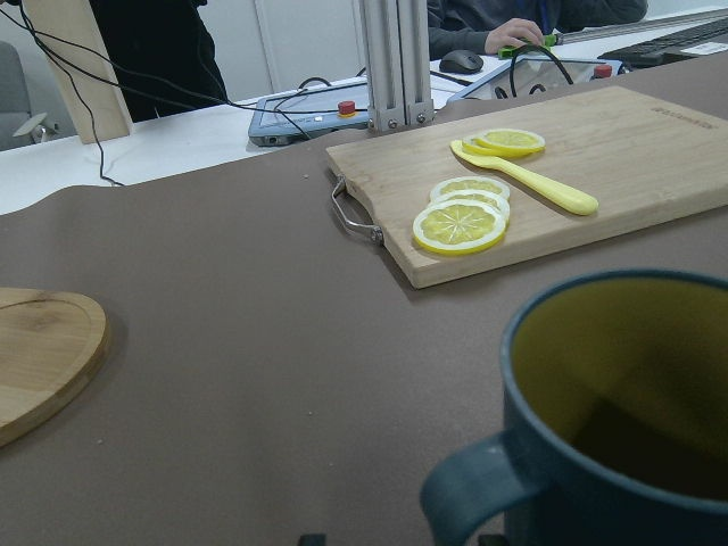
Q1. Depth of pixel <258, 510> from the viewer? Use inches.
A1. 8.5in

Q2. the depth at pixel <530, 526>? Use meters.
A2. 0.145m

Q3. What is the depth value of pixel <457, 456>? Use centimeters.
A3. 13.4cm

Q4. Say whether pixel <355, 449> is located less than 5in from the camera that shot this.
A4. nope

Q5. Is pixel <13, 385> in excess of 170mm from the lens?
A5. yep

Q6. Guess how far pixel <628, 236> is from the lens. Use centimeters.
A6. 35.2cm

